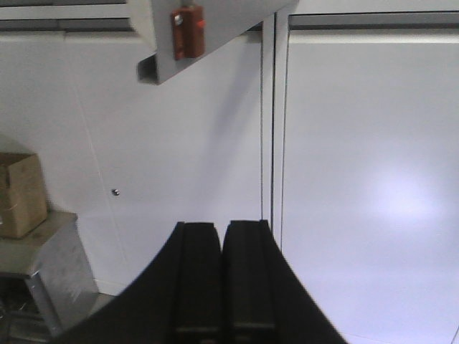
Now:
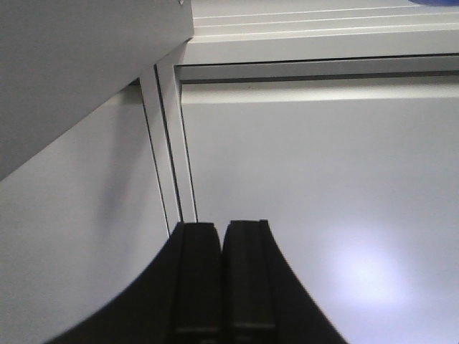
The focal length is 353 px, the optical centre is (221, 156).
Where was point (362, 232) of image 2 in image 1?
[410, 147]
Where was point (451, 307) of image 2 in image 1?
out of view
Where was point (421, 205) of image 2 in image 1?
[455, 127]
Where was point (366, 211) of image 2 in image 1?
[414, 129]
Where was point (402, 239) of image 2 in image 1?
[440, 155]
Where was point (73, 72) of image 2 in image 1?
out of view
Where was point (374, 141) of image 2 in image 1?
[425, 75]
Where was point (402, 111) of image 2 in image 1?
[446, 53]
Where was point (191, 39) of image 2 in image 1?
out of view
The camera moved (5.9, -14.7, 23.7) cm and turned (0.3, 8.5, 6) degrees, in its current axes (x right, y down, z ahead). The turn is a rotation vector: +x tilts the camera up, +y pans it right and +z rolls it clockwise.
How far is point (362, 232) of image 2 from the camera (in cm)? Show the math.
Match in image 1: (410, 147)
Lens distortion: small
Corrected for the turn = (410, 147) rotated by (-0.3, -8.5, -6) degrees = (345, 134)
Disparity in y = 134 - 232 = -98 px
Pixels from centre = 134 - 156 = -22 px
Depth = (focal length * move down - pixels from centre * move ahead) / disparity = (353 * (-14.7) - (-22) * 23.7) / (-98) = (-5189.1 - (-521.4)) / (-98) = -4667.7 / (-98) = 47.6 cm
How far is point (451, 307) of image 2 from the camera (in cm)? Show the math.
Match in image 1: out of view, so can't triangulate
Depth ~ 54.0 cm
